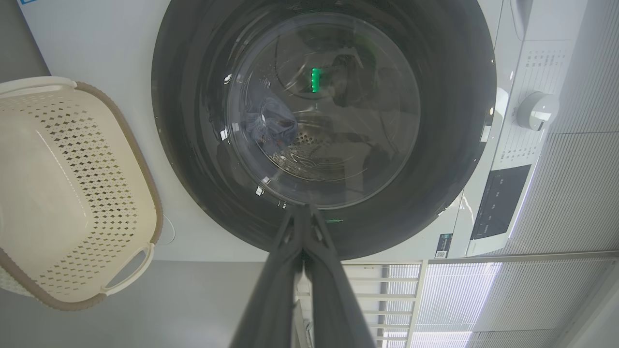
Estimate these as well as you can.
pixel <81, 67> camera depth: 35.2 centimeters
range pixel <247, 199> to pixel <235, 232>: 6.8 centimeters
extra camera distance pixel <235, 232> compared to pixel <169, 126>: 7.9 centimeters
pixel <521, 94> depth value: 33.2 centimeters
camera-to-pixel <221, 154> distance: 37.7 centimeters
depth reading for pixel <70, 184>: 41.0 centimeters
